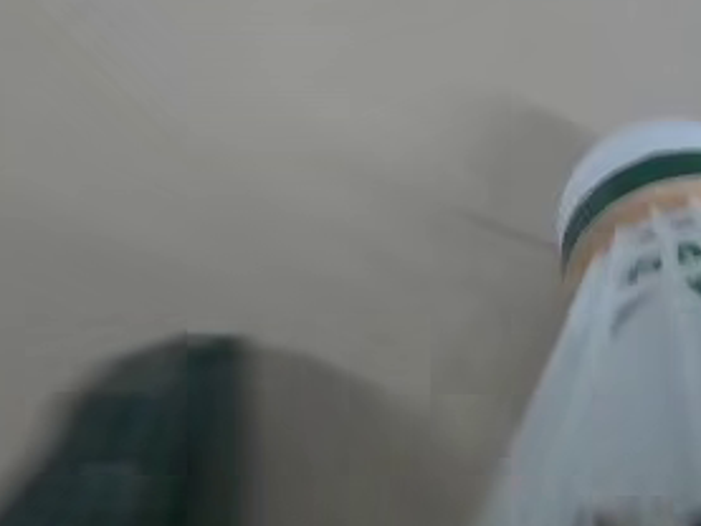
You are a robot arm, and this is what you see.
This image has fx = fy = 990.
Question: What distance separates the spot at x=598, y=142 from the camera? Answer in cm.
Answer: The spot at x=598, y=142 sits about 12.4 centimetres away.

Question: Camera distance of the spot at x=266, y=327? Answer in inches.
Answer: 3.9 inches or so.

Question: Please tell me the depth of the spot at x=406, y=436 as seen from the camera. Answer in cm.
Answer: That's 9.5 centimetres.

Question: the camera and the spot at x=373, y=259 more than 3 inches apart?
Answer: yes

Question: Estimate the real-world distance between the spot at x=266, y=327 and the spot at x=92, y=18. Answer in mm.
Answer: Approximately 48 millimetres.

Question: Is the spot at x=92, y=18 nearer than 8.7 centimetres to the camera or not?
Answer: no

